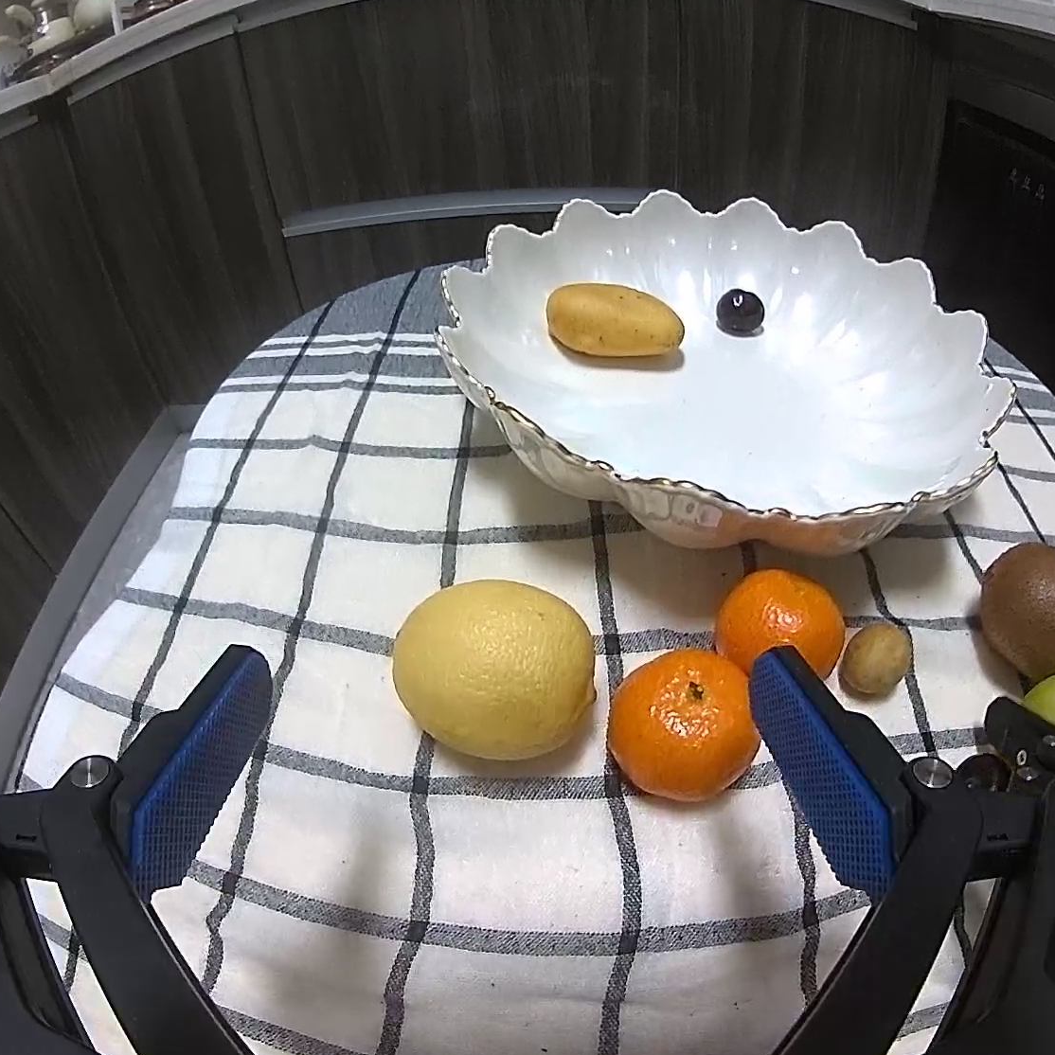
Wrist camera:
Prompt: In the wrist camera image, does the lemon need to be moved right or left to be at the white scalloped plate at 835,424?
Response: right

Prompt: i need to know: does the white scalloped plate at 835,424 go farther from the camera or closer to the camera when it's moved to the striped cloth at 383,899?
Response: closer

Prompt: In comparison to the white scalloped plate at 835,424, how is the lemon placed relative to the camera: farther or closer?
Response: closer

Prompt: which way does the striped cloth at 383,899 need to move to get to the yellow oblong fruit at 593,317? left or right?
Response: right

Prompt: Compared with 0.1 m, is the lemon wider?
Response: no

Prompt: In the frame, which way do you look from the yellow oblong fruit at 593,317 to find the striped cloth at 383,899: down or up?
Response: down

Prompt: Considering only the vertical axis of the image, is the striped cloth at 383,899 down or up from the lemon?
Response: down

